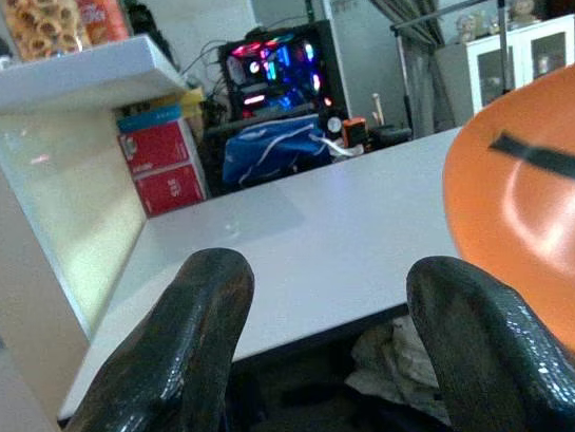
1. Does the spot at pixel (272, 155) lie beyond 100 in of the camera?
No.
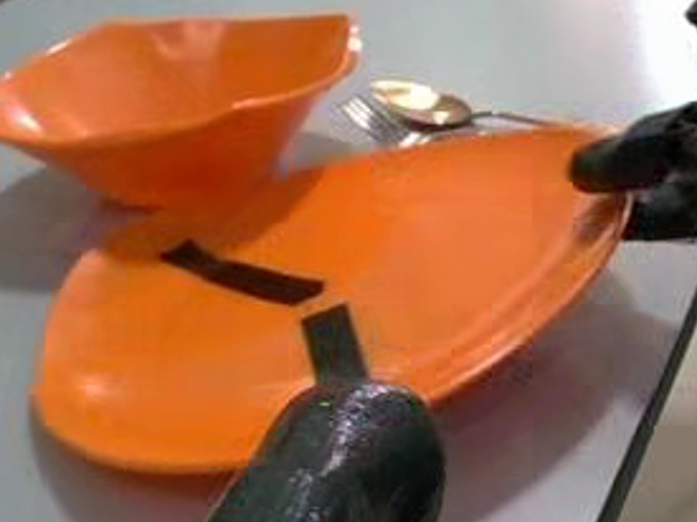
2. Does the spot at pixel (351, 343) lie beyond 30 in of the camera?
No.
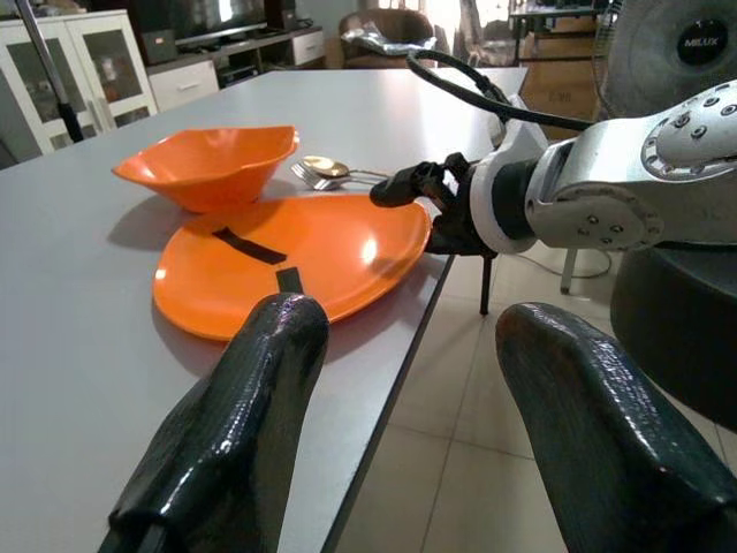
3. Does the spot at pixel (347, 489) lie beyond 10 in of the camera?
No.
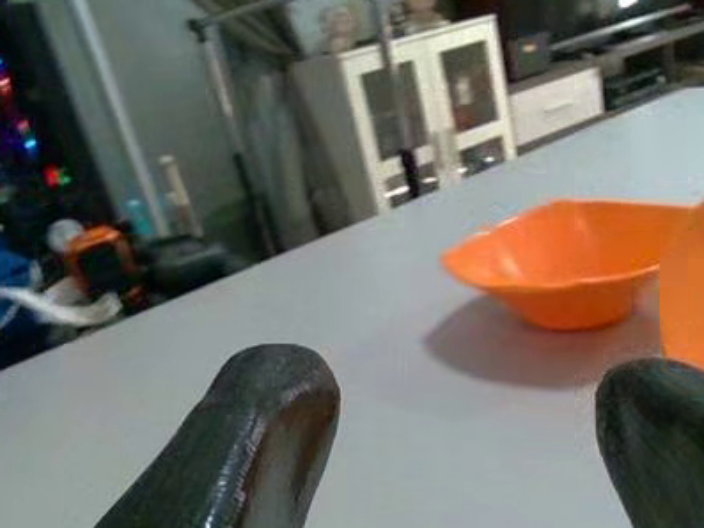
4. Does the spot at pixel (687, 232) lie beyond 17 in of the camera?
No.
